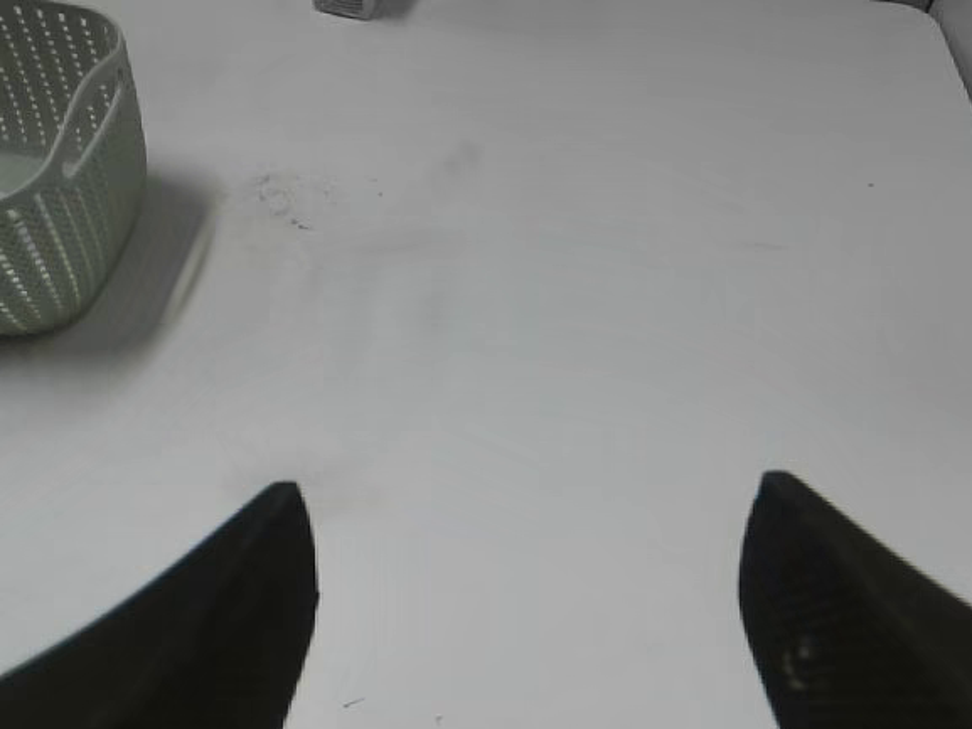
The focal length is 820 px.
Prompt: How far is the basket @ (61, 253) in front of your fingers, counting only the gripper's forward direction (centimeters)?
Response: 24.1 centimeters

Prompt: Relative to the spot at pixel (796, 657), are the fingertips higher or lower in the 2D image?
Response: Higher

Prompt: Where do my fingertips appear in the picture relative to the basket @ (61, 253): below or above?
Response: Below

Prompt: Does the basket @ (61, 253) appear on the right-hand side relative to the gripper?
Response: No

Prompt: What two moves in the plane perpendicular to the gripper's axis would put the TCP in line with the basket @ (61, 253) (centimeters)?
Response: Left 19.2 centimeters, then down 2.4 centimeters

